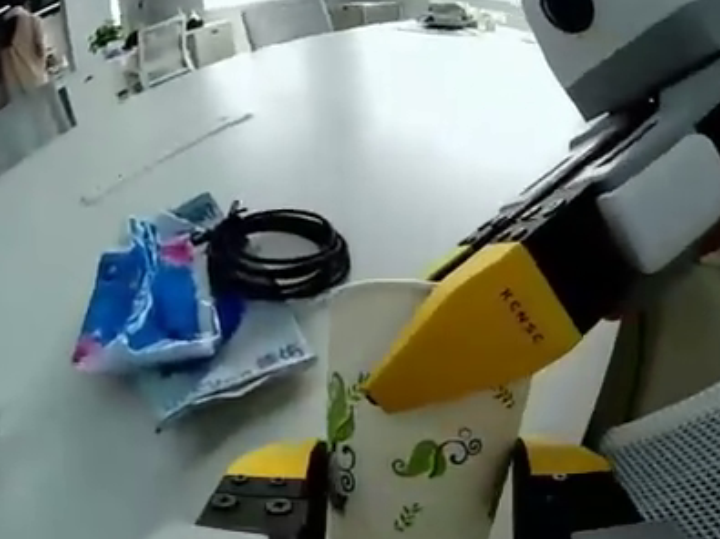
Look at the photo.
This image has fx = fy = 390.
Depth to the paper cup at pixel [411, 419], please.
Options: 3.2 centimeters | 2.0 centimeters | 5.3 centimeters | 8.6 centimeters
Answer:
8.6 centimeters
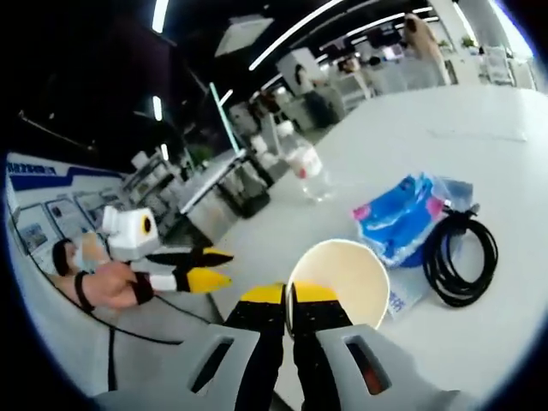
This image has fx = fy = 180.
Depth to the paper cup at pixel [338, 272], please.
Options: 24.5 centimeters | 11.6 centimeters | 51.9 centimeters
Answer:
11.6 centimeters
